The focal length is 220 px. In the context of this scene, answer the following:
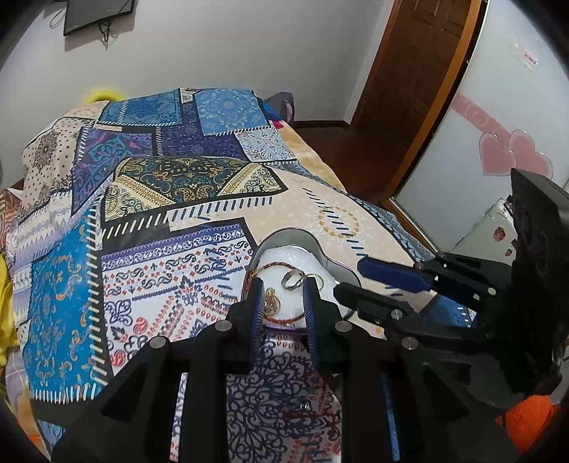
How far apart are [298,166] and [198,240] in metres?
0.364

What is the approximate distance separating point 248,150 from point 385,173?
1544 millimetres

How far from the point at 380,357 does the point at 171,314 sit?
17.1 centimetres

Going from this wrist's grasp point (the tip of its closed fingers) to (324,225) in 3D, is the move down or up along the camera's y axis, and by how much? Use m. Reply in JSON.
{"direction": "up", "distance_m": 0.039}

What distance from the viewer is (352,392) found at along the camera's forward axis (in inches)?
1.88

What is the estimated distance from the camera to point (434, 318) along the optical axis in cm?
17.7

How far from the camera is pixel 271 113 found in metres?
0.607

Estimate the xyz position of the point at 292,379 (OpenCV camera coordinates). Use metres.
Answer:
(0.006, 0.119, 0.145)

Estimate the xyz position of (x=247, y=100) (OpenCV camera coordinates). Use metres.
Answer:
(-0.115, -0.395, 0.583)

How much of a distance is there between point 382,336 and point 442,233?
1124mm

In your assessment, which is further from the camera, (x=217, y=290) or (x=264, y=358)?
(x=217, y=290)

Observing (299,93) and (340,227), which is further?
(299,93)

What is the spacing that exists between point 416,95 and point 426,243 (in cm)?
115.4

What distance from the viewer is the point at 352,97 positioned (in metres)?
1.797

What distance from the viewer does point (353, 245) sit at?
241mm

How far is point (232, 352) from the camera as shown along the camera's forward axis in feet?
0.227

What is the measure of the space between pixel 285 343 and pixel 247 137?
1.696 feet

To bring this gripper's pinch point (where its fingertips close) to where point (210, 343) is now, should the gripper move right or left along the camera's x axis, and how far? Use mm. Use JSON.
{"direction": "left", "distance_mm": 27}

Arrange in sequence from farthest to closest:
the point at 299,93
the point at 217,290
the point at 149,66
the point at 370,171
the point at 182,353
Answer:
1. the point at 370,171
2. the point at 299,93
3. the point at 149,66
4. the point at 217,290
5. the point at 182,353

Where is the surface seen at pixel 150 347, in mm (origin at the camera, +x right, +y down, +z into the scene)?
(-50, 44, 62)

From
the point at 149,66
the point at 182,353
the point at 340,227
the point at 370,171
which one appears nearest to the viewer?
the point at 182,353

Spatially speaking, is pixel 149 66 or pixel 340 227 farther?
pixel 149 66

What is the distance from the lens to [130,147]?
1.173 ft

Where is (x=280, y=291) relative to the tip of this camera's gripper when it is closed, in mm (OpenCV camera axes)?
(-3, 16, 48)

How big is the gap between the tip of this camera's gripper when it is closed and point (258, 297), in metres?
0.031

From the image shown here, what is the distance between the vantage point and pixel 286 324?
15.0 cm

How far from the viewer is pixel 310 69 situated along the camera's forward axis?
1.350m
